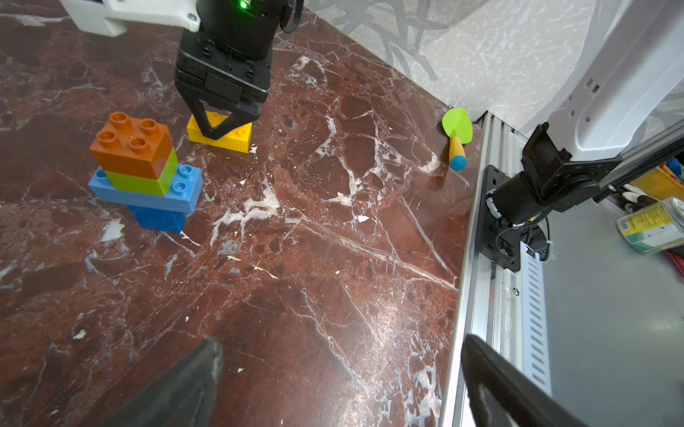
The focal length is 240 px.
**Estimate the camera's range to point (355,59). [mm]**
~507 mm

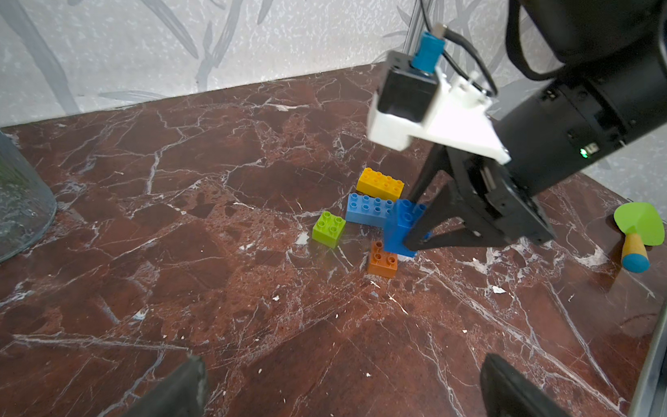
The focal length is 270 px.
**Estimate the camera's range to point (530,355). [mm]**
~279 mm

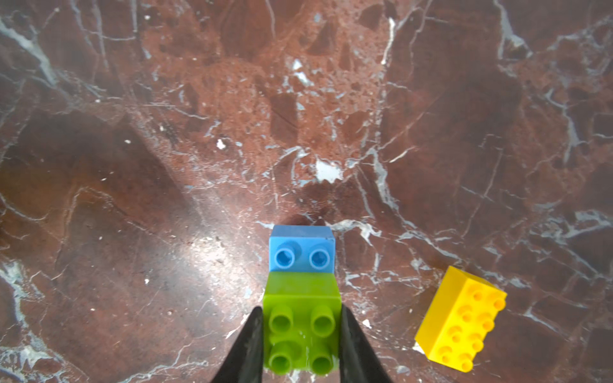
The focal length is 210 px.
**Estimate the camera's range to point (420,192). [mm]**
~160 mm

